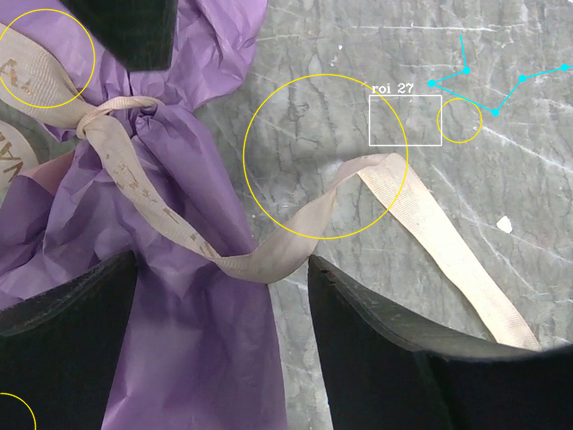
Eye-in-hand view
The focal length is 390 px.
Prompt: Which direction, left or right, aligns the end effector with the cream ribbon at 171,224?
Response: left

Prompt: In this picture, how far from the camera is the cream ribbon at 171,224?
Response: 12.1 centimeters

